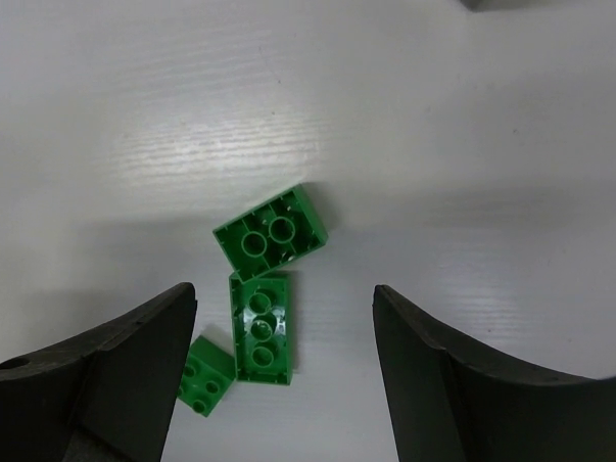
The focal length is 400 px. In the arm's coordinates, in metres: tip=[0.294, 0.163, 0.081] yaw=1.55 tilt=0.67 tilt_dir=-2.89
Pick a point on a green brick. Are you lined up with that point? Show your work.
Green brick: pixel (261, 301)
Spot straight below the gripper: (307, 259)
Error right in the picture ≈ -0.027 m
Error up in the picture ≈ -0.028 m
Picture right, in the arm's axes = (cos(yaw), sin(yaw)) = (cos(1.55), sin(1.55)) = (0.021, 1.000)
Picture up, in the arm's axes = (-sin(yaw), cos(yaw)) = (-1.000, 0.021)
Move = error right · picture right + error up · picture up = -0.027 · (0.021, 1.000) + (-0.028) · (-1.000, 0.021) = (0.027, -0.028) m
Goal = tip + move = (0.294, 0.163) + (0.027, -0.028) = (0.321, 0.135) m
Distance to move = √(0.027² + (-0.028)²) = 0.039 m
Lined up (within 0.02 m)? 0.039 ≥ 0.02, so no
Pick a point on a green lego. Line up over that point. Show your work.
Green lego: pixel (281, 230)
Spot straight below the gripper: (307, 259)
Error right in the picture ≈ -0.013 m
Error up in the picture ≈ 0.013 m
Picture right, in the arm's axes = (cos(yaw), sin(yaw)) = (cos(1.55), sin(1.55)) = (0.021, 1.000)
Picture up, in the arm's axes = (-sin(yaw), cos(yaw)) = (-1.000, 0.021)
Move = error right · picture right + error up · picture up = -0.013 · (0.021, 1.000) + 0.013 · (-1.000, 0.021) = (-0.013, -0.013) m
Goal = tip + move = (0.294, 0.163) + (-0.013, -0.013) = (0.281, 0.150) m
Distance to move = √((-0.013)² + (-0.013)²) = 0.018 m
Lined up already (within 0.02 m)? 0.018 < 0.02, so yes
